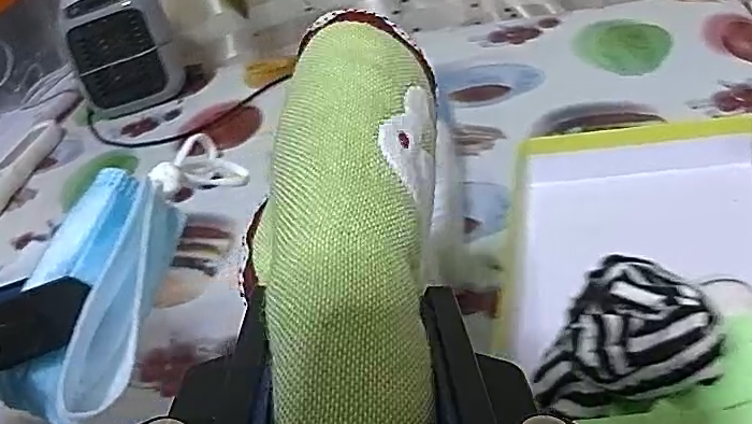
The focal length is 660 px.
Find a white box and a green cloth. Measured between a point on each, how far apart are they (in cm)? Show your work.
White box: at (651, 195), depth ≈ 36.2 cm
Green cloth: at (350, 216), depth ≈ 11.0 cm
Difference in the image plane ≈ 18.2 cm
Depth difference = 36.2 - 11.0 = 25.2 cm
Straight-line distance = √(difference in the image plane² + depth difference²) = √(18.2² + 25.2²) = 31.1 cm
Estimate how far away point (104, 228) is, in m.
0.187
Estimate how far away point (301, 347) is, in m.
0.094
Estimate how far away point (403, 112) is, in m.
0.132
